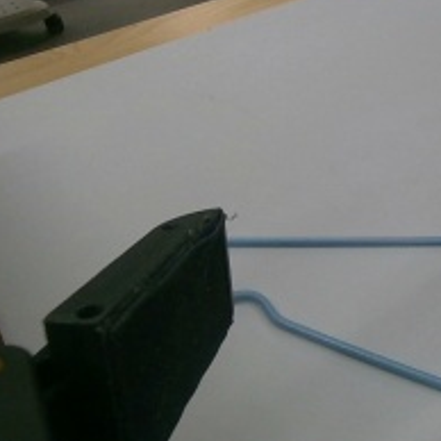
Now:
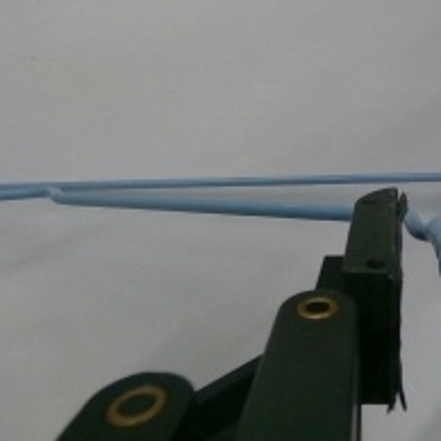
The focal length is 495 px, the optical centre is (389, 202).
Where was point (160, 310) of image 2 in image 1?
[344, 317]
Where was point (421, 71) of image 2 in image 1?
out of view
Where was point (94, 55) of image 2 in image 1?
[259, 97]
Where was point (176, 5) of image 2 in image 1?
[317, 51]
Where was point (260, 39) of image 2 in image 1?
[391, 86]
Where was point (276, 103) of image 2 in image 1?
[411, 146]
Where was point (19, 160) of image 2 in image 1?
[218, 187]
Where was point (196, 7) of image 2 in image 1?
[334, 54]
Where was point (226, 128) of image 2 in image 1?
[374, 167]
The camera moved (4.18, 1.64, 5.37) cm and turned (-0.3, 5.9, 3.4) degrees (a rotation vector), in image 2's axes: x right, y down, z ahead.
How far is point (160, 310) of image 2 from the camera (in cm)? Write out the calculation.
In image 1: (344, 317)
Lens distortion: small
With the camera's turn undone = (344, 317) rotated by (0.3, -5.9, -3.4) degrees = (299, 320)
Shift in x = 299 - 160 = 139 px
Pixels from centre = 299 - 389 = -90 px
Depth = (focal length · move right - pixels from centre · move ahead) / shift = (495 · 4.18 - (-90) · 5.37) / 139 = (2069.1 - (-483.3)) / 139 = 2552.4 / 139 = 18.4 cm
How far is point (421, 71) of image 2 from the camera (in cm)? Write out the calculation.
In image 1: out of view, so can't triangulate
Depth ≈ 30.7 cm
